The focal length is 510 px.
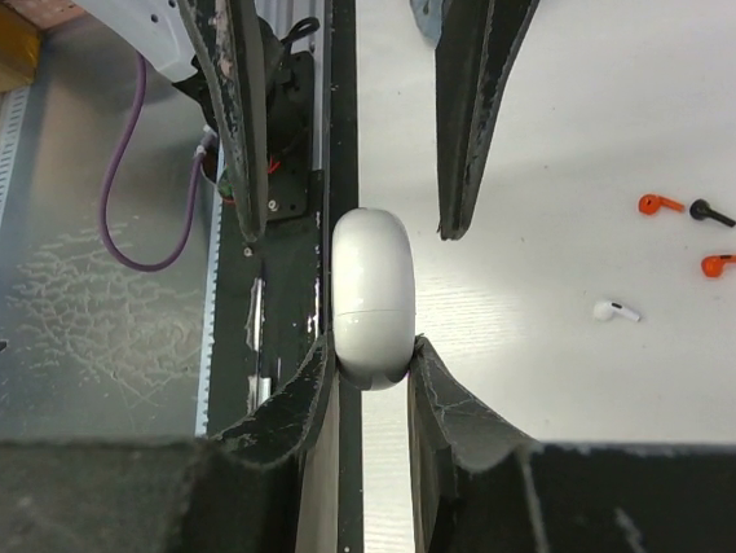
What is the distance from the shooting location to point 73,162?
0.66m

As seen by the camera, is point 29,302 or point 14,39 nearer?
point 29,302

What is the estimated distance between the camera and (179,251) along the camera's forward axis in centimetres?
50.7

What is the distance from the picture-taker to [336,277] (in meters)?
0.12

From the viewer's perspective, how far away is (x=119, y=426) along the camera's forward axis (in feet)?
1.68

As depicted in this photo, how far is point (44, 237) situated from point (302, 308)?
15.21 inches

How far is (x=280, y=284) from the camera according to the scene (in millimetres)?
494

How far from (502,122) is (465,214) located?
368 millimetres

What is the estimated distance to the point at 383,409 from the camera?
0.43 metres

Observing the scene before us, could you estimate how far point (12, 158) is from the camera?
0.71 meters

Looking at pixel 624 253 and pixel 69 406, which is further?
pixel 69 406

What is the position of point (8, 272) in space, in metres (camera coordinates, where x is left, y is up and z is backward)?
(0.453, 0.005, -0.645)

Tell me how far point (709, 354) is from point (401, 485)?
0.25m

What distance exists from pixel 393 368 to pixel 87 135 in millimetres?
692

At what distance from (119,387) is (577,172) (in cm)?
49.2

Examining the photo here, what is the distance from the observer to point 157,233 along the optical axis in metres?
0.57

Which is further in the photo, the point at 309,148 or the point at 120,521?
the point at 309,148

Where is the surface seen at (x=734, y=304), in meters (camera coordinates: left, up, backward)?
(-0.265, -0.021, -0.353)

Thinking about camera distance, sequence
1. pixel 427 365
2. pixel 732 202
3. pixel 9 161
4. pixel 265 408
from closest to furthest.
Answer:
pixel 265 408
pixel 427 365
pixel 732 202
pixel 9 161

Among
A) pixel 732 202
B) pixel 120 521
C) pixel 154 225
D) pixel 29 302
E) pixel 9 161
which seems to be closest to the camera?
pixel 120 521

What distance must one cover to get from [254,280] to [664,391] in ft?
1.20

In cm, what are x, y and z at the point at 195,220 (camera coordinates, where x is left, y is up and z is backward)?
(18.8, 6.1, -55.8)

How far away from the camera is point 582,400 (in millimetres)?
371
